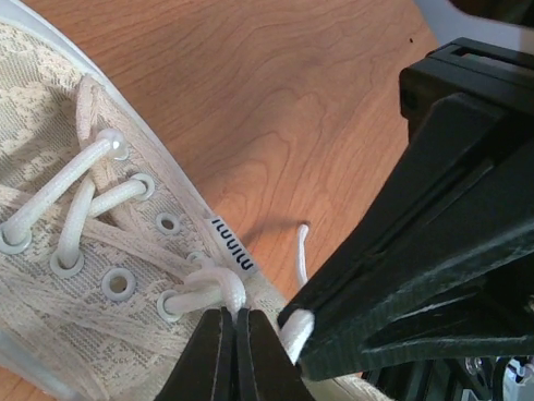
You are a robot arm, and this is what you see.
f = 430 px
**Question:** Could you tell me the side and height adjustment to line the gripper up with the sneaker at pixel (56, 245) in centimeters? Count right and up as positive.
**Answer:** [-5.0, 0.6]

**Question:** Give the depth of the sneaker at pixel (56, 245) relative to the camera. (Unit: centimeters)
**Answer:** 11.7

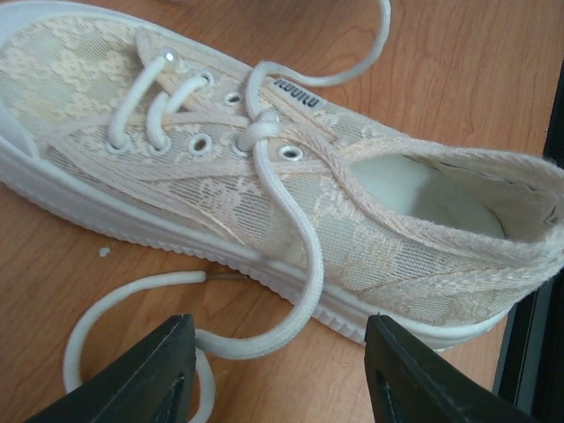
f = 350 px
**Question:** Could you tell me the side and height adjustment to line the gripper up with the shoe at pixel (139, 134) in centimeters? Positive means right and up.
**Answer:** [-5.1, 4.5]

**Question:** Give the depth of the knot at pixel (265, 128) relative to the camera. (Unit: centimeters)
**Answer:** 11.5

